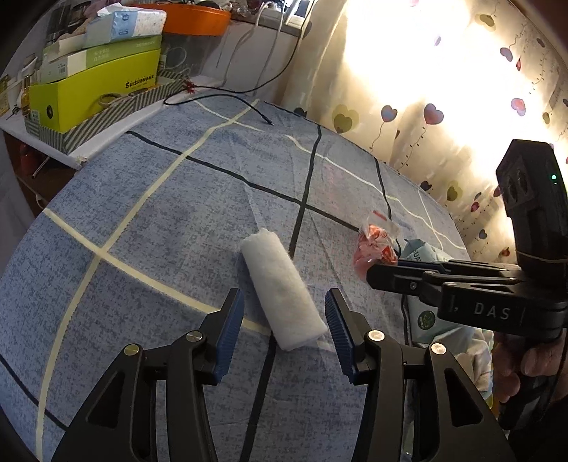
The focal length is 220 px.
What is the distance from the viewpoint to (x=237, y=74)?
0.488 m

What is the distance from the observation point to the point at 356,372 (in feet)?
0.206

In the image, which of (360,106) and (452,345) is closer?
(452,345)

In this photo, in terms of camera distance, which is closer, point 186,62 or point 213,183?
point 213,183

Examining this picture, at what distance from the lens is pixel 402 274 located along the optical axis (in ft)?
0.427

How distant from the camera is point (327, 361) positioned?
0.166 meters

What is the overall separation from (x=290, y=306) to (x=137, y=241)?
5.56 inches

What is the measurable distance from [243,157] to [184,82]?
0.967 feet

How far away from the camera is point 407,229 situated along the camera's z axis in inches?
13.76

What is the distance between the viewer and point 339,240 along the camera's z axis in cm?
25.9

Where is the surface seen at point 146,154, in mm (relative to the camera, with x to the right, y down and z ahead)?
(-168, -105, 217)

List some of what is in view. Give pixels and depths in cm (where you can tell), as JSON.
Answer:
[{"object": "sunlit heart-print curtain", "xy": [426, 89], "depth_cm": 39.7}, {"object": "blue checked bedcover", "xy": [149, 220], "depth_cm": 17.6}, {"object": "white rolled cloth", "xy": [284, 291], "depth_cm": 16.4}, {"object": "yellow-green box", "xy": [92, 89]}]

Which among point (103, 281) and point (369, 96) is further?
point (369, 96)

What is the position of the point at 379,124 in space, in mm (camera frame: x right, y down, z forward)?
(240, -280, 448)

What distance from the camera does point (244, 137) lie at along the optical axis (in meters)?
0.311

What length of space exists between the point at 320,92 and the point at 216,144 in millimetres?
332

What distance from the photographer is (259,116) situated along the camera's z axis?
1.258 ft

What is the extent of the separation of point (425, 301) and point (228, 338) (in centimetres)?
11.1
